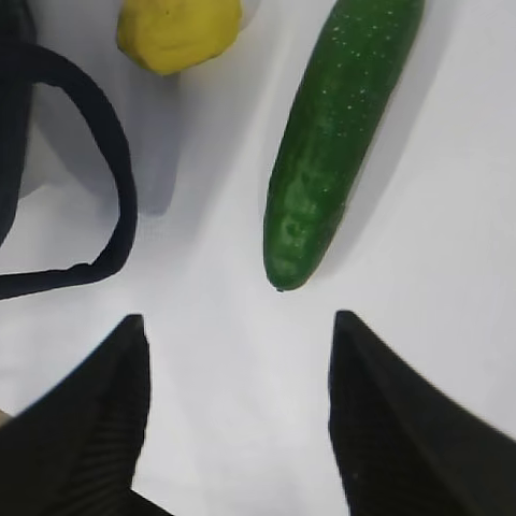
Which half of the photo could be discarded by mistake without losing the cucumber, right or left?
left
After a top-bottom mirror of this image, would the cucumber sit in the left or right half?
right
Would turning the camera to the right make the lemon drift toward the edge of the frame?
yes
